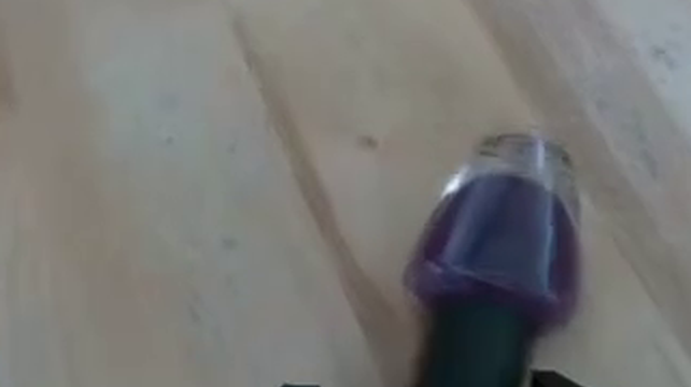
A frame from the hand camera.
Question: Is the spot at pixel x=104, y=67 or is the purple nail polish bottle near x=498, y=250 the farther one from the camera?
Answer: The spot at pixel x=104, y=67 is farther.

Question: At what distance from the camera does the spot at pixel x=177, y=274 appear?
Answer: The depth is 11.1 centimetres.

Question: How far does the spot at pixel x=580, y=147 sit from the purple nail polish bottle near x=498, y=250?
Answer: approx 2.9 centimetres

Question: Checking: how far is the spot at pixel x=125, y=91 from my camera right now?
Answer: About 13.0 centimetres.

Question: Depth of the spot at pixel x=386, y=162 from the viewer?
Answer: Looks like 12.0 centimetres.

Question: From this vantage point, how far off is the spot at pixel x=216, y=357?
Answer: Looks like 10.4 centimetres.

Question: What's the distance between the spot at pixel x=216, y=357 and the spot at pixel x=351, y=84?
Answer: roughly 5.4 centimetres

